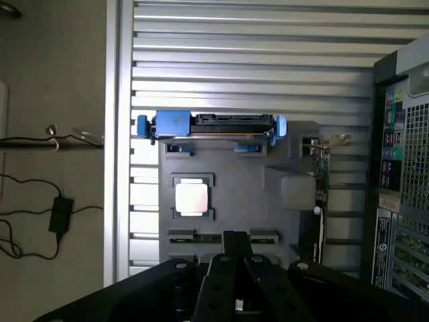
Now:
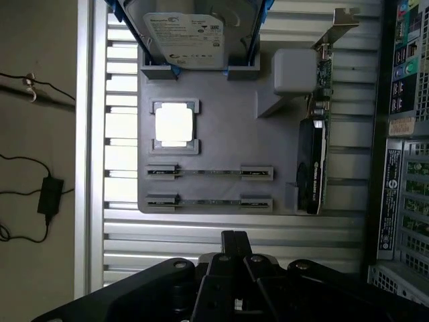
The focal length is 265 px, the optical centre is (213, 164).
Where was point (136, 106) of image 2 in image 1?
[157, 177]
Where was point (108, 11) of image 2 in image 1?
[131, 93]
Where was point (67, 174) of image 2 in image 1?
[77, 194]
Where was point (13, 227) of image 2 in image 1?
[24, 245]
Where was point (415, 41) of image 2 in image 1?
[400, 133]
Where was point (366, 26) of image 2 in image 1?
[359, 106]
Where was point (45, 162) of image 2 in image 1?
[56, 183]
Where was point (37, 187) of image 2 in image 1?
[48, 207]
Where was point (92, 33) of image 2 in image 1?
[117, 112]
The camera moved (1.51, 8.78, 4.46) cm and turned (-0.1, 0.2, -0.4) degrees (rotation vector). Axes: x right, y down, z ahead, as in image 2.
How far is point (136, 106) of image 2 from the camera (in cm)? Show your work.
Same point in image 1: (157, 177)
Lens distortion: small
Without the rotation = (157, 177) rotated by (0.1, -0.2, 0.4) degrees = (156, 176)
Shift in y = 176 - 106 = 70 px
Pixels from centre = 176 - 164 = 12 px
Depth = (focal length · move down - pixels from centre · move ahead) / shift = (265 · 8.78 - 12 · 4.46) / 70 = (2326.7 - 53.52) / 70 = 2273.18 / 70 = 32.5 cm
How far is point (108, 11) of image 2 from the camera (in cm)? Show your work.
Same point in image 1: (131, 93)
Lens distortion: small
Without the rotation = (131, 93) rotated by (0.1, -0.2, 0.4) degrees = (130, 92)
Shift in y = 92 - 11 = 81 px
Pixels from centre = 92 - 164 = -72 px
Depth = (focal length · move down - pixels from centre · move ahead) / shift = (265 · 8.78 - (-72) · 4.46) / 81 = (2326.7 - (-321.12)) / 81 = 2647.82 / 81 = 32.7 cm
